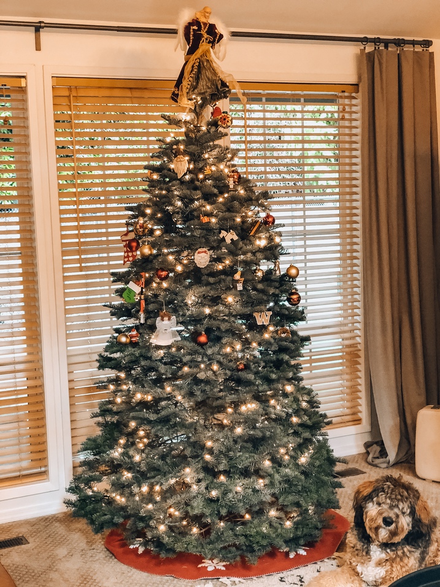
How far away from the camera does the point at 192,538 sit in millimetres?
2506

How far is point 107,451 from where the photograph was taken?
2.75m

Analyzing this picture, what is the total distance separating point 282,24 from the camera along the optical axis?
11.1 feet

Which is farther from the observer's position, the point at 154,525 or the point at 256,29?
the point at 256,29

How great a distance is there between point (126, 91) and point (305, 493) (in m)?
2.32

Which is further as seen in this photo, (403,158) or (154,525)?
(403,158)

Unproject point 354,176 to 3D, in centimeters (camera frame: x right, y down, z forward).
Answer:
(87, -76, 379)

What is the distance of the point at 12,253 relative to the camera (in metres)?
3.15

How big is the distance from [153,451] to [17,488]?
1.02m

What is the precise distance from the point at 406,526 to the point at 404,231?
2.03m

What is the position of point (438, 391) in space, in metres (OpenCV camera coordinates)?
(1.40, 0.63, 3.76)

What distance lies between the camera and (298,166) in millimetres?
3639

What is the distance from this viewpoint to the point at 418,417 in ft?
11.4

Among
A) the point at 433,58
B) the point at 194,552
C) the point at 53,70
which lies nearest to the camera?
the point at 194,552

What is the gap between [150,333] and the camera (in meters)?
2.59

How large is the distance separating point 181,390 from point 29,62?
190 cm

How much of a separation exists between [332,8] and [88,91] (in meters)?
1.39

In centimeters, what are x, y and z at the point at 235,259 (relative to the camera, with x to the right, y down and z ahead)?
(7, -15, 257)

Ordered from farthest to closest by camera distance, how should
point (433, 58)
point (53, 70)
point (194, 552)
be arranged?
point (433, 58), point (53, 70), point (194, 552)

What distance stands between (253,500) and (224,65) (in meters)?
2.39

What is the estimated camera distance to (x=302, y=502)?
8.36ft

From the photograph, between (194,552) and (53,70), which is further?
(53,70)

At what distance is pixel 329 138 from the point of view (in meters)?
3.72
